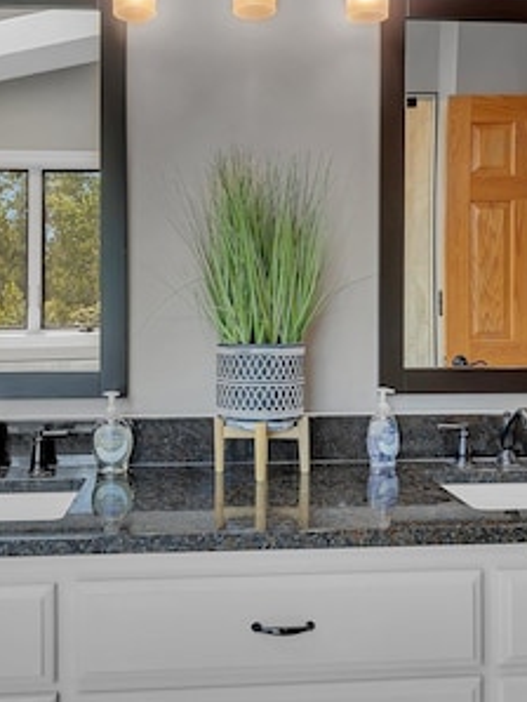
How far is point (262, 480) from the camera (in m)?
1.767
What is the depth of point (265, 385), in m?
1.753
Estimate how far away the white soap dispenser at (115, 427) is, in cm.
176.9
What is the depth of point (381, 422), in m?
1.761
